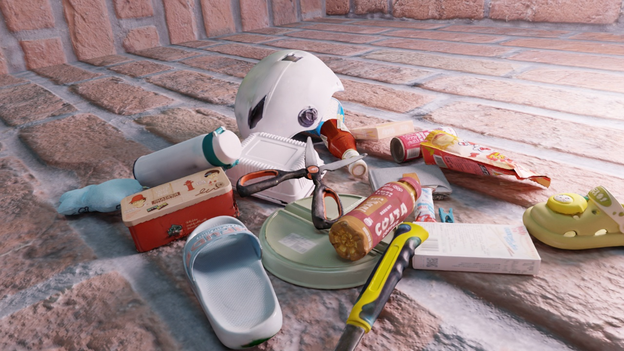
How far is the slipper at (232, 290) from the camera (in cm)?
56.9
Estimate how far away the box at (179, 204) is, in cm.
71.8
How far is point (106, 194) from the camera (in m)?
0.776
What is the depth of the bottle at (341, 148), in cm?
92.3
